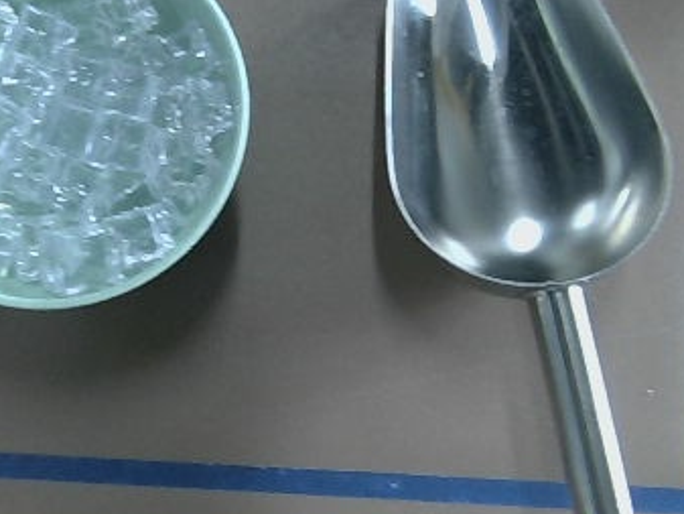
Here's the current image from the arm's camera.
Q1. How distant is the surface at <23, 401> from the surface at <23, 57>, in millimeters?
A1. roughly 131 mm

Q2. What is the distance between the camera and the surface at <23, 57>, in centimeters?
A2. roughly 34.3 cm

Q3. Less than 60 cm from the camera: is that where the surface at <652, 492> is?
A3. yes

